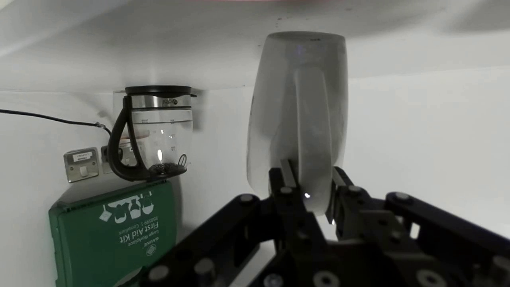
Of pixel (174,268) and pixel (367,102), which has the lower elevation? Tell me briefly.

The one that's lower is pixel (367,102).

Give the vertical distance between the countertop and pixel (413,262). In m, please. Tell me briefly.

Relative to the countertop, the height of pixel (413,262) is 0.104 m.

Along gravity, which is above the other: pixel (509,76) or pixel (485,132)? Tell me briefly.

Of pixel (509,76) and pixel (485,132), pixel (485,132) is higher.

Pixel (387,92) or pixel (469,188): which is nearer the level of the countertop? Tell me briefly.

The one that's lower is pixel (387,92).

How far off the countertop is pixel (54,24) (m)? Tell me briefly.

Relative to the countertop, the height of pixel (54,24) is 0.000 m.

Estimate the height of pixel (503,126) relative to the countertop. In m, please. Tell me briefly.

Pixel (503,126) is 0.103 m above the countertop.

